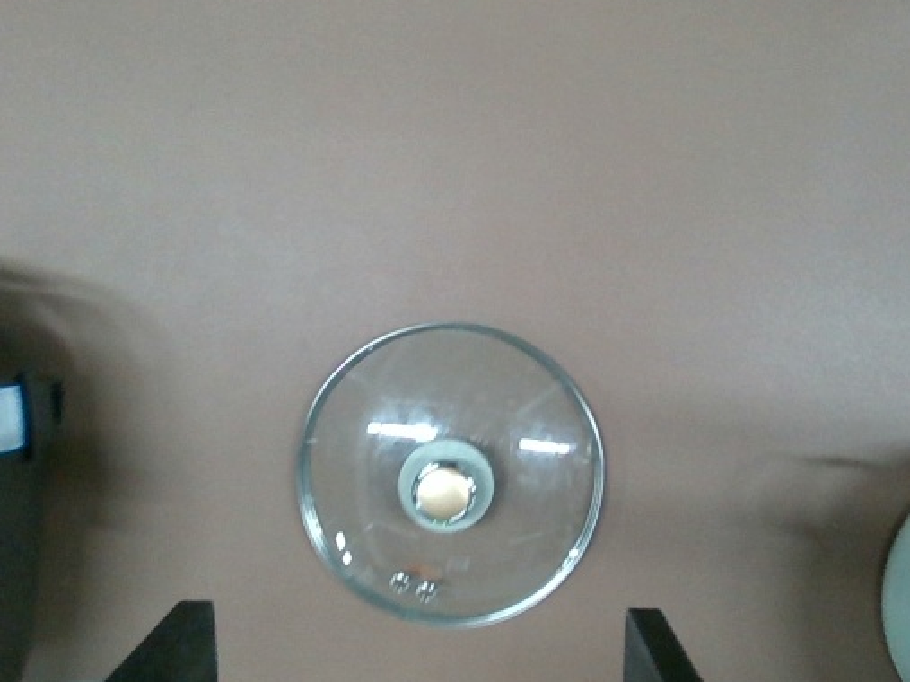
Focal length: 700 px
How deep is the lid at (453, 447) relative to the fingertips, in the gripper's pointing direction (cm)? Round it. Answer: 35
